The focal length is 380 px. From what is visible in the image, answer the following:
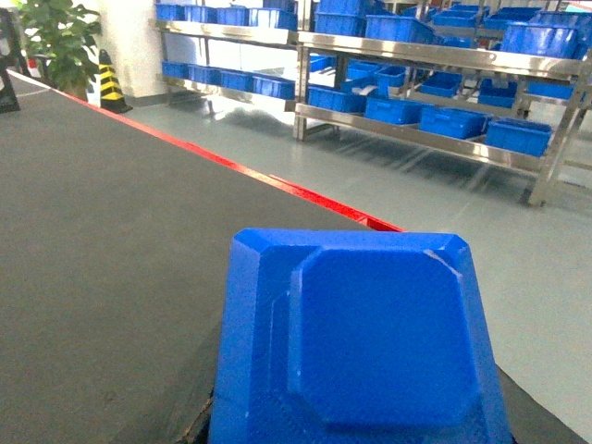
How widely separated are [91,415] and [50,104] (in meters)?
1.097

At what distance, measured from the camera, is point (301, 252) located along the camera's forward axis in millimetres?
66

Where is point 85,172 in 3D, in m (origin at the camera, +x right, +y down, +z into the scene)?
(-0.410, -0.111, 0.698)

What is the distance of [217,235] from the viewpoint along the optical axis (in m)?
0.527

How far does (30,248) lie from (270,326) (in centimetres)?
53.6

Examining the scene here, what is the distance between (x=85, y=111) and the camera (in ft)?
3.405

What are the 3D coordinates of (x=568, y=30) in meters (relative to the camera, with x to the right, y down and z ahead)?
(1.417, -1.080, 1.998)

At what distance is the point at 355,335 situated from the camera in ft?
0.203

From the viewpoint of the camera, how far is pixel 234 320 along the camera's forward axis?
2.57 inches

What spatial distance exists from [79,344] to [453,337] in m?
0.375

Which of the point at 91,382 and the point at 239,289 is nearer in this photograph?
the point at 239,289

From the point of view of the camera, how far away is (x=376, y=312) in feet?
0.208

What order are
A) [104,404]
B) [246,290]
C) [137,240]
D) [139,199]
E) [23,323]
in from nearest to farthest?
[246,290]
[104,404]
[23,323]
[137,240]
[139,199]

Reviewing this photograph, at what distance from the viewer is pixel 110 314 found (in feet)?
1.251

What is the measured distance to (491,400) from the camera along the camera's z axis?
0.204 feet

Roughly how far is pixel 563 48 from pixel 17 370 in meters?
2.640

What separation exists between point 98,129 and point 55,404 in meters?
0.796

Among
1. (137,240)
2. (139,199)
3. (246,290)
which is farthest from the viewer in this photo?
(139,199)

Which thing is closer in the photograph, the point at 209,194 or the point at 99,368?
the point at 99,368

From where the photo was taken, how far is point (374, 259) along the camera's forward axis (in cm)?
6.5

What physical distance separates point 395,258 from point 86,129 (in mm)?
1039

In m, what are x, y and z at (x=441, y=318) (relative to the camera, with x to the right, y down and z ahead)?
(0.023, 0.015, 0.064)
